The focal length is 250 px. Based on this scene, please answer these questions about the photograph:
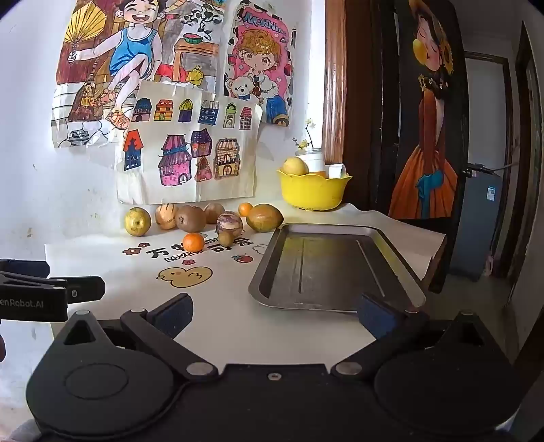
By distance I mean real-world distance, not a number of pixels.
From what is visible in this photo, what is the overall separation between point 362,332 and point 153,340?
200 mm

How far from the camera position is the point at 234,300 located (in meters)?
0.263

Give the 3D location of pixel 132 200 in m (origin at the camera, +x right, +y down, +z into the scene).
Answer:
(-0.276, -0.066, 0.435)

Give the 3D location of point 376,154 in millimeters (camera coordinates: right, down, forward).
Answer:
(386, -303, 879)

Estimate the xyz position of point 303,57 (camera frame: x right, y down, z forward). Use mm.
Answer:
(94, -581, 686)

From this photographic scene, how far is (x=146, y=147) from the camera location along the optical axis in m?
0.447

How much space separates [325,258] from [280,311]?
0.155 metres

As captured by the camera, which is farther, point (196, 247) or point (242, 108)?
point (242, 108)

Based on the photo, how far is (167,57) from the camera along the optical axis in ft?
1.343

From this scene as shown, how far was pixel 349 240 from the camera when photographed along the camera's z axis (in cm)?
45.7

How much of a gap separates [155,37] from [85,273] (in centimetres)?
47.4

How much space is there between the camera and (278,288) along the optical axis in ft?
0.957

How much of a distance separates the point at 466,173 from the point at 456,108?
0.391m

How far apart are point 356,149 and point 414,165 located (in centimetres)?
38.0

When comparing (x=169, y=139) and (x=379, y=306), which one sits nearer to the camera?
(x=379, y=306)

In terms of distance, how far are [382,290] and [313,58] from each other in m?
0.770

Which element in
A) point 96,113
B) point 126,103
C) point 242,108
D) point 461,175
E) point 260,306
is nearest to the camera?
point 260,306

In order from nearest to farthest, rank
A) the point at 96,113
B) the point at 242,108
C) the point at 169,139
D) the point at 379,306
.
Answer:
the point at 379,306 → the point at 96,113 → the point at 169,139 → the point at 242,108

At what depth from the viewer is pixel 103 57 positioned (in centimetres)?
30.8

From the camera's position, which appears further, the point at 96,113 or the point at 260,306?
the point at 96,113

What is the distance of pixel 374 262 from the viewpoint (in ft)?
1.189

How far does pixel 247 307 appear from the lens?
25.1cm

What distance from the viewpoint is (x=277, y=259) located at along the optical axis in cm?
36.3
